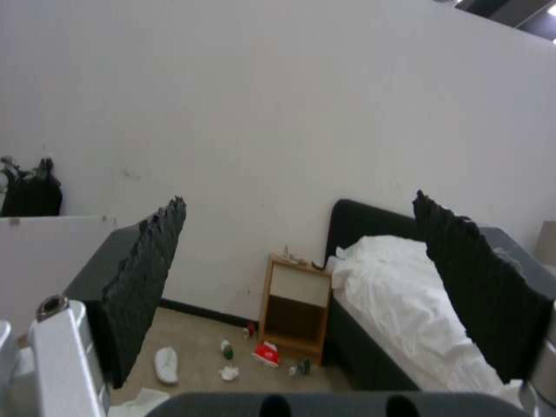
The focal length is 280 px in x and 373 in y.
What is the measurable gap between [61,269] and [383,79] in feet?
7.293

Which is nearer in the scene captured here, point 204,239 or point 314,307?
point 314,307

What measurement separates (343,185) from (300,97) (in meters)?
0.586

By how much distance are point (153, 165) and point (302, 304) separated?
1267mm

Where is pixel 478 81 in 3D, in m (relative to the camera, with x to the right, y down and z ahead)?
(1.533, -0.727, 2.150)

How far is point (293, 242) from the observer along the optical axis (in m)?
2.086

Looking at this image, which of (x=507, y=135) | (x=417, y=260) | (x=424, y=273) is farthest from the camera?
(x=507, y=135)

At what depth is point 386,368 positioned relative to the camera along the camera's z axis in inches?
43.48

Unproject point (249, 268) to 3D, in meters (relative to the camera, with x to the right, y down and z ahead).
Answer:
(-0.214, 0.332, 2.054)

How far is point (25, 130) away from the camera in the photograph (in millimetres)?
1910

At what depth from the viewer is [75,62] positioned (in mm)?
1918

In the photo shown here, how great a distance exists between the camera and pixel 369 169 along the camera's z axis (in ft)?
6.991

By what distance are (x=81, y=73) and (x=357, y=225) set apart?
2092 mm

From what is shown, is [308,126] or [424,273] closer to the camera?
[424,273]

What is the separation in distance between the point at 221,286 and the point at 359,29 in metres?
1.730

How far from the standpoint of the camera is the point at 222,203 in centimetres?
204.6

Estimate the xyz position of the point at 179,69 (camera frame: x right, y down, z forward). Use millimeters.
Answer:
(-699, -734, 1986)

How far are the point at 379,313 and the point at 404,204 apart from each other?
122.2 cm

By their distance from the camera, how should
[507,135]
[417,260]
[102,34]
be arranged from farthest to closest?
[507,135], [102,34], [417,260]

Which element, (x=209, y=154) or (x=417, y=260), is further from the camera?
(x=209, y=154)

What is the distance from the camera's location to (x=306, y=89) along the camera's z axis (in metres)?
2.064

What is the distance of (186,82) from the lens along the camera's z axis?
1.996m

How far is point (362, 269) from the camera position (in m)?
1.433
